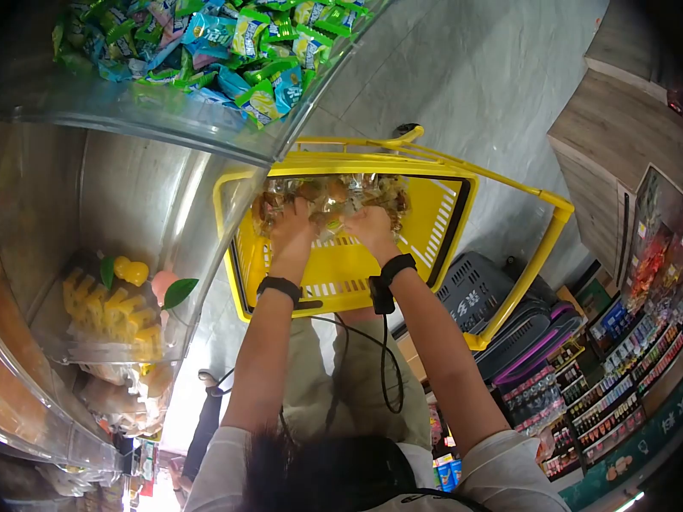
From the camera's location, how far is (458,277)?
3.640ft

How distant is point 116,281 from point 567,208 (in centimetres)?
70.2

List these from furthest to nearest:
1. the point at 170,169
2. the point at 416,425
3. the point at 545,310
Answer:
the point at 545,310, the point at 416,425, the point at 170,169

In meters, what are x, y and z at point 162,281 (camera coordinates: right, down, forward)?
(-0.230, 0.031, 0.280)

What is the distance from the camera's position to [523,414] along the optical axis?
114.8 cm

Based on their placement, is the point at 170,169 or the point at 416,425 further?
the point at 416,425

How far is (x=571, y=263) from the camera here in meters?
1.39

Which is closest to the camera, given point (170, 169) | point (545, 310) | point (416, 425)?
point (170, 169)

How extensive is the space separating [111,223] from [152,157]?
0.13 m

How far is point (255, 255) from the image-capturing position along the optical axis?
1.766ft

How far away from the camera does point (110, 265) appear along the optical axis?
27.3 cm

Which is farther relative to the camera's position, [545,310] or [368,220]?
[545,310]

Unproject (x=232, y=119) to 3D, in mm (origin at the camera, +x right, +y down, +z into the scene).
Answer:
(-92, -119, 191)

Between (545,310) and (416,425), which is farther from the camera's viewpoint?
(545,310)

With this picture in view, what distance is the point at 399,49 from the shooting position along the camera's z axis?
23.70 inches

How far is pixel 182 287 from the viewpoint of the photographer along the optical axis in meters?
0.27

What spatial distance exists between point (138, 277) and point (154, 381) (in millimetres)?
200

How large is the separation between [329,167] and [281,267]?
0.18 m

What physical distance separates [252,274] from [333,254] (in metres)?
0.19

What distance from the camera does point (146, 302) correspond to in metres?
0.31

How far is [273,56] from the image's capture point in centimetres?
14.0

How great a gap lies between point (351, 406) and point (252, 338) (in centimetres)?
24.5

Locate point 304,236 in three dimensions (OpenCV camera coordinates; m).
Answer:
(-0.062, -0.033, 0.432)
